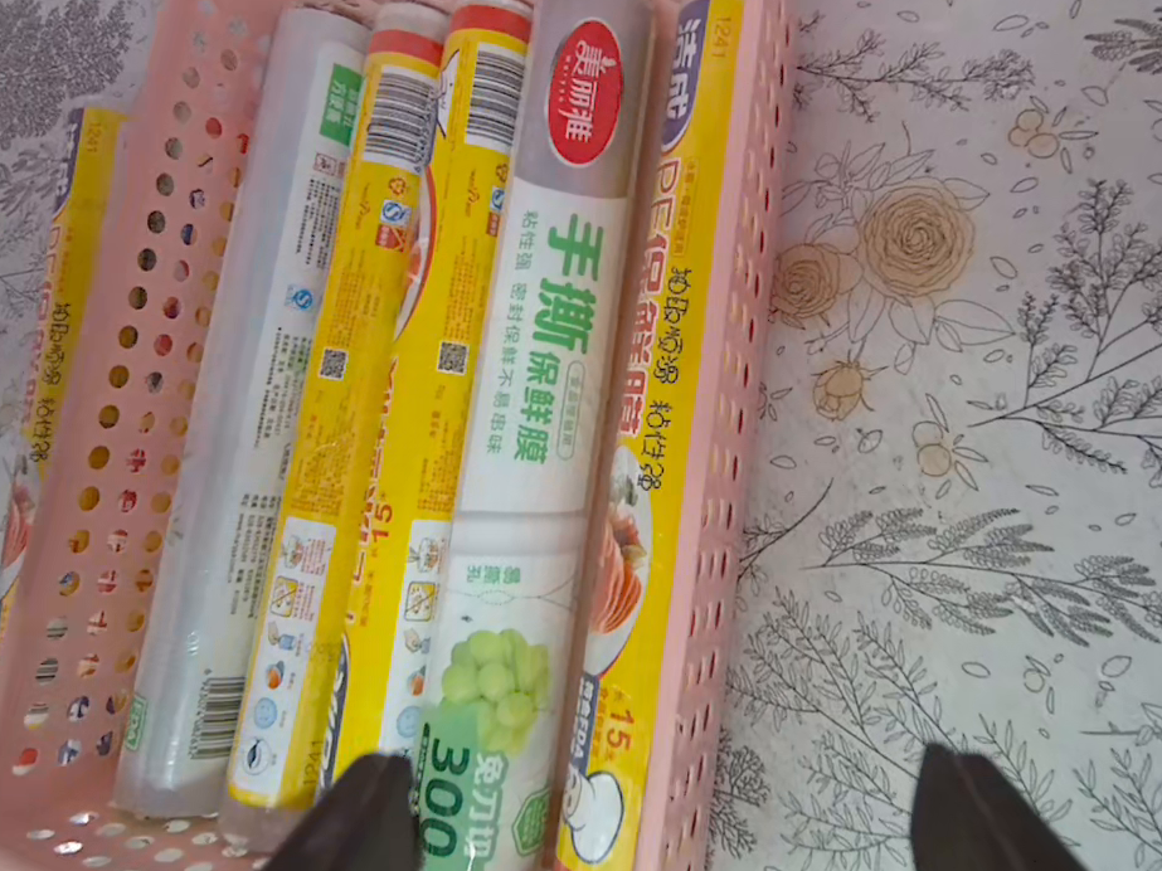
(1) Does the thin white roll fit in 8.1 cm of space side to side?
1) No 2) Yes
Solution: 2)
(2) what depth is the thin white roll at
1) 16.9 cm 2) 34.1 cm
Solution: 2)
